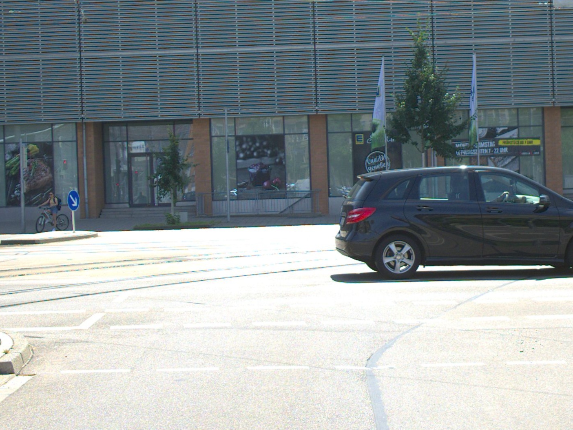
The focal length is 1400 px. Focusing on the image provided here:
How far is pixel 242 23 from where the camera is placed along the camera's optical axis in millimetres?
63648

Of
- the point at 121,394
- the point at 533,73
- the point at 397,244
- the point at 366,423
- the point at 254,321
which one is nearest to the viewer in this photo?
the point at 366,423

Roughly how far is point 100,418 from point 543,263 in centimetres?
1185

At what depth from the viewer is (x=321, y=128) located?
210 feet

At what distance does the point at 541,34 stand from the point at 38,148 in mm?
23224

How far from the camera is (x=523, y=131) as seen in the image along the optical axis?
209 feet

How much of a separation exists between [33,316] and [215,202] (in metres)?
49.0

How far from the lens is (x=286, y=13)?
63.5m

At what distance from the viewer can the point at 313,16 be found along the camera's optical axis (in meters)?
63.4

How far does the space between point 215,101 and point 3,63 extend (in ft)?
32.6

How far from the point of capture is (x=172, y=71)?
63.9m

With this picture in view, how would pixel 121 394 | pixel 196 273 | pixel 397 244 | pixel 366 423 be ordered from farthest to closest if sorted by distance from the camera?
pixel 196 273 → pixel 397 244 → pixel 121 394 → pixel 366 423

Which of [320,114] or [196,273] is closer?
[196,273]

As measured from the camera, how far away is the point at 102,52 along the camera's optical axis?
63.9 m

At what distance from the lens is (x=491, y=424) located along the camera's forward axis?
28.4ft

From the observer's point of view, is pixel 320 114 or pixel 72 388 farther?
pixel 320 114

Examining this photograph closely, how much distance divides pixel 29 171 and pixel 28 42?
5.92m

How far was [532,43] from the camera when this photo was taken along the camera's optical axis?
63.0 meters

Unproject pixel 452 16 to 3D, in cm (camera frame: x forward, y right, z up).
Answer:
(6301, 753, 889)

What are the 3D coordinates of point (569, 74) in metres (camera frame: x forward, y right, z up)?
(62.83, 12.75, 6.30)

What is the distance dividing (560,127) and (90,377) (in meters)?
54.9

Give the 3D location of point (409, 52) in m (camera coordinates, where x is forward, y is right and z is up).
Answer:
(63.28, 5.56, 7.33)
